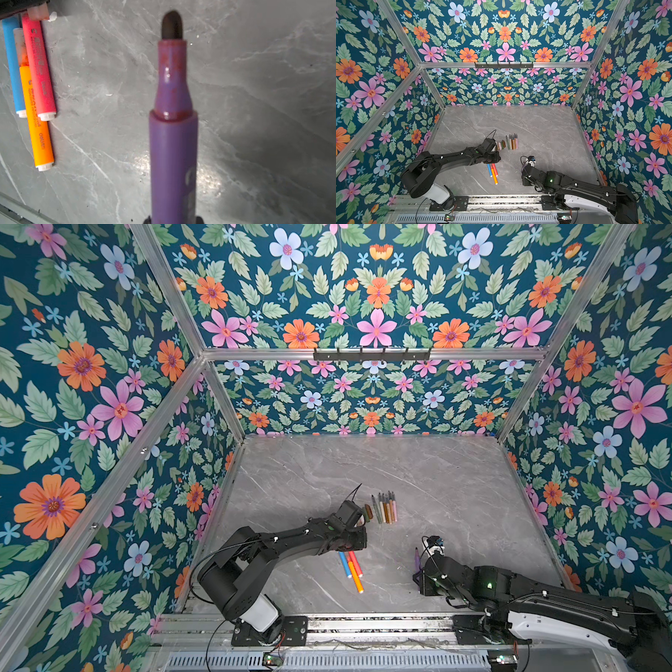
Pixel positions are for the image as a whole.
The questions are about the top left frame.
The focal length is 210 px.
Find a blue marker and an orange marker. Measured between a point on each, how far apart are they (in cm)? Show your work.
Blue marker: pixel (13, 67), depth: about 21.4 cm
Orange marker: pixel (37, 122), depth: about 20.4 cm
Gap across the image: about 6.0 cm
Depth gap = 21.4 - 20.4 = 1.0 cm
Straight-line distance = sqrt(gap across the image^2 + depth gap^2) = sqrt(6.0^2 + 1.0^2) = 6.1 cm
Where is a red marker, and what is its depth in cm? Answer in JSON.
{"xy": [39, 70], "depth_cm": 20.1}
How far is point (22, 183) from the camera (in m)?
0.23
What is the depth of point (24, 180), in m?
0.23
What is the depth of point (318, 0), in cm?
11.9
